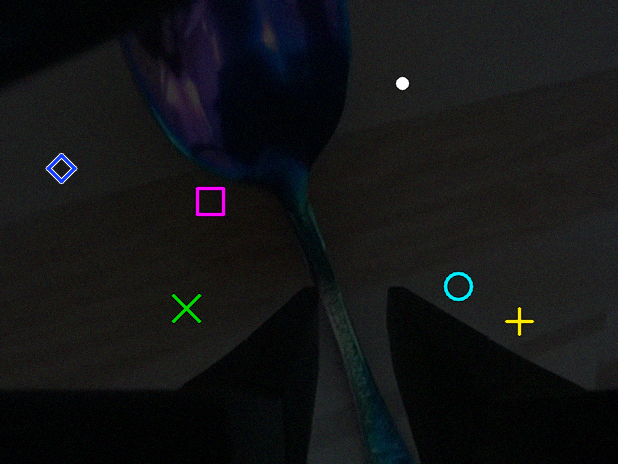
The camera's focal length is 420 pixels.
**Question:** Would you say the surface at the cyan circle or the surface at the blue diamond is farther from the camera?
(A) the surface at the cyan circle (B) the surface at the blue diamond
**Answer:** A

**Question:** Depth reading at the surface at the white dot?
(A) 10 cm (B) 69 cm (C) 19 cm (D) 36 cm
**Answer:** A

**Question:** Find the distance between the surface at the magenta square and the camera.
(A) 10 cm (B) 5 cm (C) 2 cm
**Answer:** A

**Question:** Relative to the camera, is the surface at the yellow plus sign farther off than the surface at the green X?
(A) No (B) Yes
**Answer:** B

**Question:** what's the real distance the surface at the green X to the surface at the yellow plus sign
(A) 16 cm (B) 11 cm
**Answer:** B

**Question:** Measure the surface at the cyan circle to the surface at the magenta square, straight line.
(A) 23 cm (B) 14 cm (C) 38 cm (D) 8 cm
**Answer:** D

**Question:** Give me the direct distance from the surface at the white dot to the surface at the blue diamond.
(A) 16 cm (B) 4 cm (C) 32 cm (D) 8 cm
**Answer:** D

